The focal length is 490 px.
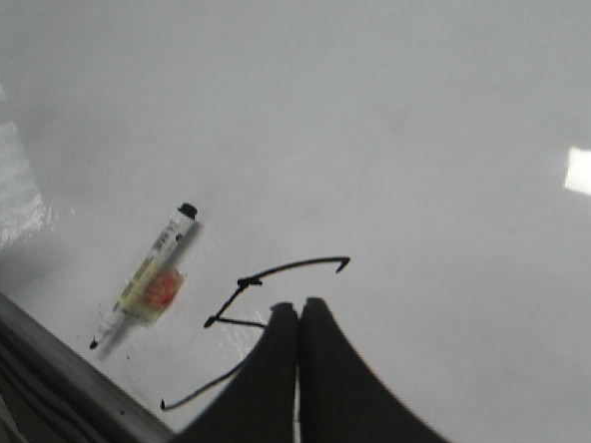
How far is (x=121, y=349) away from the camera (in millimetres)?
383

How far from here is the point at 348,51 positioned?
371mm

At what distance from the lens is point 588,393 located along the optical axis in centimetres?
23.2

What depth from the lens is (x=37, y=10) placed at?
2.107ft

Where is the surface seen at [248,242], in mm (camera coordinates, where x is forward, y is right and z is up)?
(359, -35, -16)

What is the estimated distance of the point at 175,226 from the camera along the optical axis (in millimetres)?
367

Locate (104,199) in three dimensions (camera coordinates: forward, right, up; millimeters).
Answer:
(453, -175, 21)

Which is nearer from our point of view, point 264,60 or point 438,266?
point 438,266

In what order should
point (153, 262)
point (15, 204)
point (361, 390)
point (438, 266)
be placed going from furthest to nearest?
1. point (15, 204)
2. point (153, 262)
3. point (438, 266)
4. point (361, 390)

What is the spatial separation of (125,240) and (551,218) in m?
0.324

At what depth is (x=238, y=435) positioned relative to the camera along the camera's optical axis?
6.5 cm

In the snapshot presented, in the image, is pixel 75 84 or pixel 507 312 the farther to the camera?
pixel 75 84

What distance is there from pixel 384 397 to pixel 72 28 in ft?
2.081

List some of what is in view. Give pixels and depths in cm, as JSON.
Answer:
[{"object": "marker", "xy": [165, 243], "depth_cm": 36.7}]

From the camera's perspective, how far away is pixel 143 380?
364mm

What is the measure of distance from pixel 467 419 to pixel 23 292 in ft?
1.305

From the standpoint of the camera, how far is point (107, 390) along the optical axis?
37.2cm

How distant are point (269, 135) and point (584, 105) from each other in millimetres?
214
